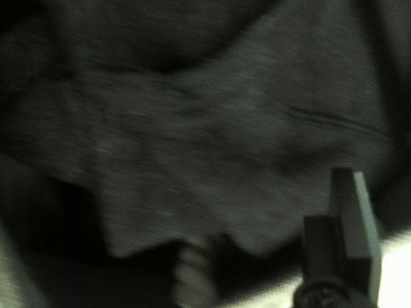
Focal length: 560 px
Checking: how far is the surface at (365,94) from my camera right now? 24.6 cm.
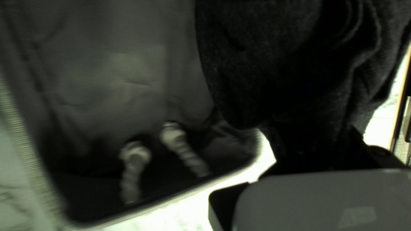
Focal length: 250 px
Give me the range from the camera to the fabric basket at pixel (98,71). 28.4 cm.
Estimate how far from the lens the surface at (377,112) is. 48.0 cm.
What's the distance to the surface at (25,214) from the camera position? 28.6 cm.
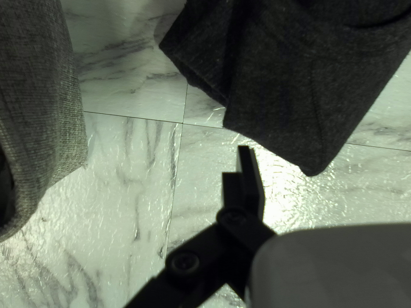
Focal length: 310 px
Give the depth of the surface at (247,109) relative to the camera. 20.2 cm.
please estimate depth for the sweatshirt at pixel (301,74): 20.6 cm.
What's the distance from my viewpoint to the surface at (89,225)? 28.0 cm.
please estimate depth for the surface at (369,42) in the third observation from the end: 24.4 cm.
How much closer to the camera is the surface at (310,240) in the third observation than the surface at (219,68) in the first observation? 17.2 cm.
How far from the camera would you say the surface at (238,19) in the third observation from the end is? 24.7 cm.
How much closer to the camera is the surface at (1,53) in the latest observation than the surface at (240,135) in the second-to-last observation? 11.6 cm.
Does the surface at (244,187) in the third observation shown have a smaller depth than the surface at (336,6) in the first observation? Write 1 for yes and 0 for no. 1
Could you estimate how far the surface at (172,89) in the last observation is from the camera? 26.6 cm.
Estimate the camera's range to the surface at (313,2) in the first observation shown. 24.6 cm.
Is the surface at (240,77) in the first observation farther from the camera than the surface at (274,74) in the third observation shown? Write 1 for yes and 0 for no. 1
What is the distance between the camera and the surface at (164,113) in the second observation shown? 32.0 cm.
